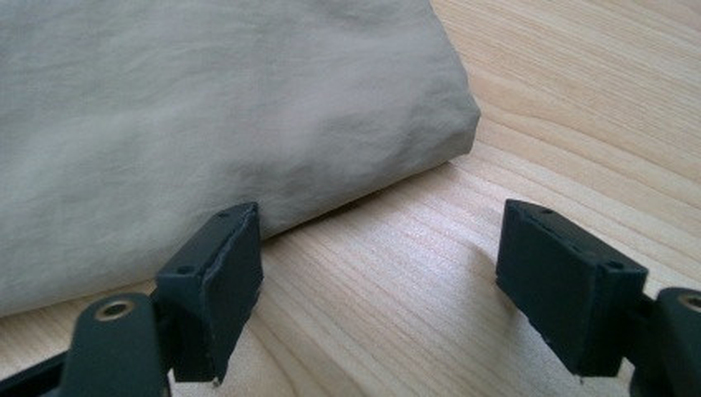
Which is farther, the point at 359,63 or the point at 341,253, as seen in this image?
the point at 341,253

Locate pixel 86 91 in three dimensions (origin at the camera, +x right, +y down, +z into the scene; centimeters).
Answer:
(-6.0, -2.4, 8.1)

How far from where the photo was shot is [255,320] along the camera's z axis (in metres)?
0.10

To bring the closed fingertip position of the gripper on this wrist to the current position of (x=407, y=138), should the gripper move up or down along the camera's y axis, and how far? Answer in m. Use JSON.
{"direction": "up", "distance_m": 0.021}

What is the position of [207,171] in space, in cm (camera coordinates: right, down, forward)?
(-3.2, -0.6, 8.1)

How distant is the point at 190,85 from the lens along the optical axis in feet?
0.28

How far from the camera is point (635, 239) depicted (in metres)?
0.11

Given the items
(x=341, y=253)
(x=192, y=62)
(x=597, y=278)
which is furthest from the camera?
(x=341, y=253)

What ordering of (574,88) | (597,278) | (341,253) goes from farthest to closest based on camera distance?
(574,88), (341,253), (597,278)

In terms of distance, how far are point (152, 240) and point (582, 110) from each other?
15.3 cm

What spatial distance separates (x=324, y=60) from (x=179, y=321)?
0.220 ft

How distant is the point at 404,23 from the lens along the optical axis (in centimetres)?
9.6

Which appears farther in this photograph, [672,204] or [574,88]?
[574,88]

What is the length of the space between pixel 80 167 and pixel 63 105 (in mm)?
15

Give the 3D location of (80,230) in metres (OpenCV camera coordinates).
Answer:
(-0.059, 0.007, 0.078)

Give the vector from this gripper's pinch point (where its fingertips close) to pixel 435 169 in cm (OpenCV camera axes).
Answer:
(2.1, -1.7, 1.3)

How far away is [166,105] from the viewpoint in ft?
0.27

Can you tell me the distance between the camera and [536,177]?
4.88 inches

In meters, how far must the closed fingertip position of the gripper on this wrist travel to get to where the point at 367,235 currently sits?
0.006

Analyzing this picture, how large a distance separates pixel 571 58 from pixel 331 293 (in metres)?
0.14

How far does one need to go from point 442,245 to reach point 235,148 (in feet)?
0.22

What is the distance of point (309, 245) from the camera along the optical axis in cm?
11.2

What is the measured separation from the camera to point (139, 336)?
5.1 cm

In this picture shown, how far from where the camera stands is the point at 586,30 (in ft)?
0.53

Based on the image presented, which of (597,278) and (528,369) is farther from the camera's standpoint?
(528,369)

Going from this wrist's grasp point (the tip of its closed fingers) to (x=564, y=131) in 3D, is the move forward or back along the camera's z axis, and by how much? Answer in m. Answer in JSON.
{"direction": "forward", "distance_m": 0.021}

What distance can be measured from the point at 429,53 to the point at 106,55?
3.04 inches
